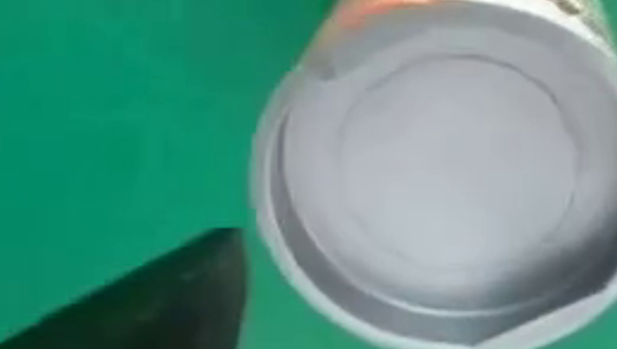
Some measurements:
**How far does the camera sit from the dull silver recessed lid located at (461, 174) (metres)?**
The camera is 0.128m from the dull silver recessed lid located at (461, 174).

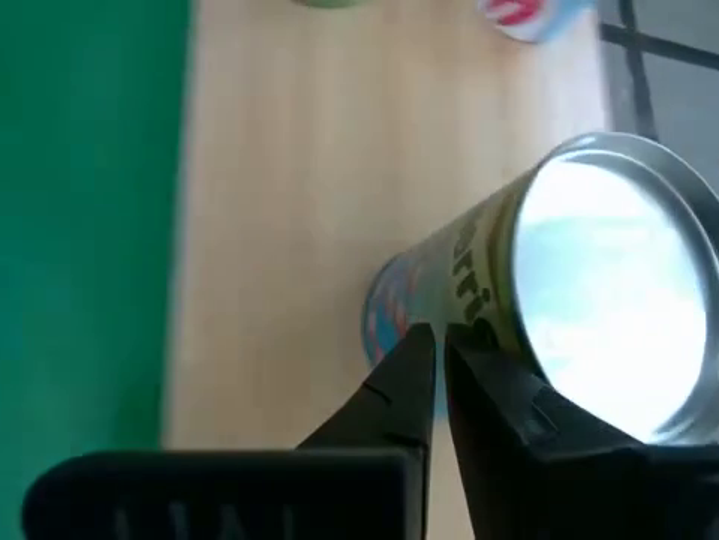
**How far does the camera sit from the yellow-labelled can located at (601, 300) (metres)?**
The camera is 0.103m from the yellow-labelled can located at (601, 300).

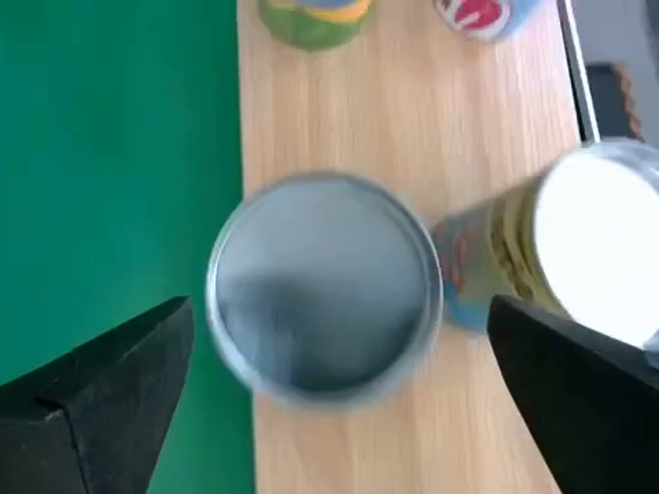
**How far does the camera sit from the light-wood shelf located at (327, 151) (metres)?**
The camera is 0.247m from the light-wood shelf located at (327, 151).

